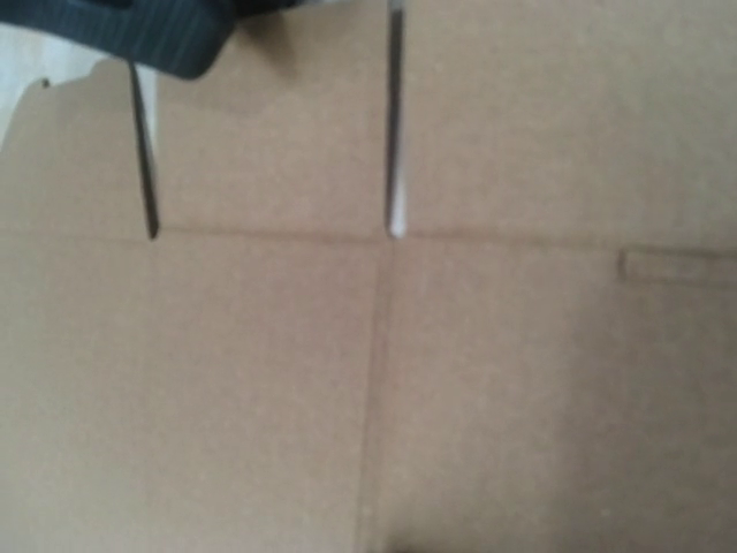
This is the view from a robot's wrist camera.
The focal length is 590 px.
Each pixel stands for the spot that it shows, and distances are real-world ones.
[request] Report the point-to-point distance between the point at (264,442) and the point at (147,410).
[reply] roughly 3.7 centimeters
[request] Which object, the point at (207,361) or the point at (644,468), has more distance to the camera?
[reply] My answer is the point at (207,361).
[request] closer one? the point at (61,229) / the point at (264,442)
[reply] The point at (264,442) is closest.
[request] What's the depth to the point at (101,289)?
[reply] Maybe 13.8 centimeters.
